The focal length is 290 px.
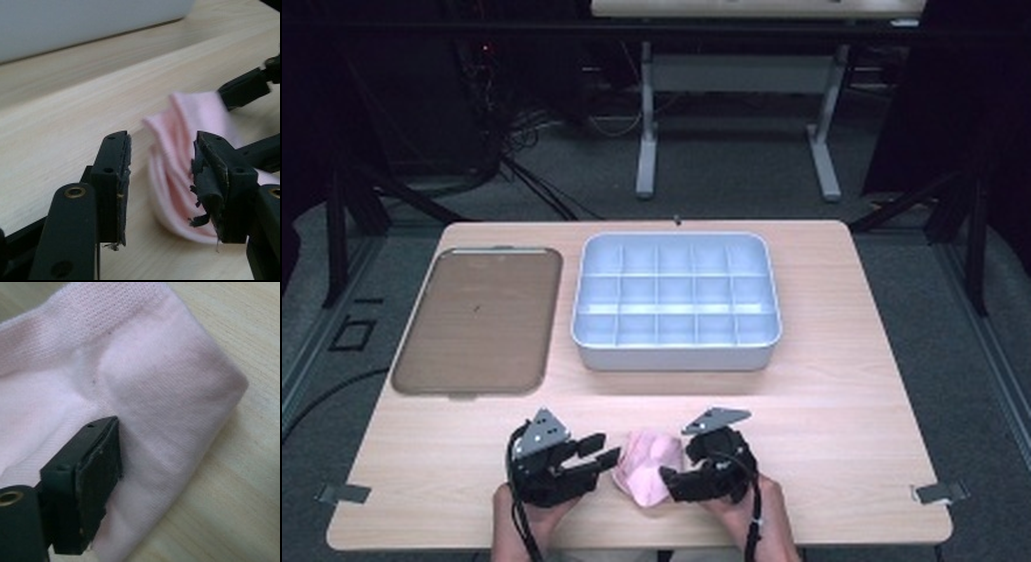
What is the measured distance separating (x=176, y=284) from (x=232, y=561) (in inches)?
5.07

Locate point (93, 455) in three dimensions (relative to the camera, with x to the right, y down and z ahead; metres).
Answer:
(-0.011, 0.008, 0.074)

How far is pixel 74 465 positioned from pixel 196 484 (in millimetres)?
56

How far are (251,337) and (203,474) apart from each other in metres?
0.066

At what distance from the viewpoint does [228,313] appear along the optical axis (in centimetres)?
12.9

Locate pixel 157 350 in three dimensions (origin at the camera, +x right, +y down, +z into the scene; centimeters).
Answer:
(0.6, -2.4, 9.5)

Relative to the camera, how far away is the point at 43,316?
0.110m

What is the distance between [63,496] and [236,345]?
9.7 centimetres

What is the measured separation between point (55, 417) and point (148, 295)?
52 millimetres

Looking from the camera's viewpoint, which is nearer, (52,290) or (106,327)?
(106,327)

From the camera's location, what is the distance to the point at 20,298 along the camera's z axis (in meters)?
0.166

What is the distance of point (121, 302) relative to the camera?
100mm

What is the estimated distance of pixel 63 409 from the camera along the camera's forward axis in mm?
102

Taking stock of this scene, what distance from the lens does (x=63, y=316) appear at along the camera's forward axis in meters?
0.107

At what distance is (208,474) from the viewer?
10.7 cm

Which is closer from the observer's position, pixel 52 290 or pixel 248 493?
pixel 248 493

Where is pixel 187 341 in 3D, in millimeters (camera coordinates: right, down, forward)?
(16, -26, 90)

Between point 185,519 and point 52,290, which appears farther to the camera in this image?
point 52,290

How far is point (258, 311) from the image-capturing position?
125 millimetres

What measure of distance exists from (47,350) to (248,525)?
0.099 m

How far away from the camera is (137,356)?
98 millimetres
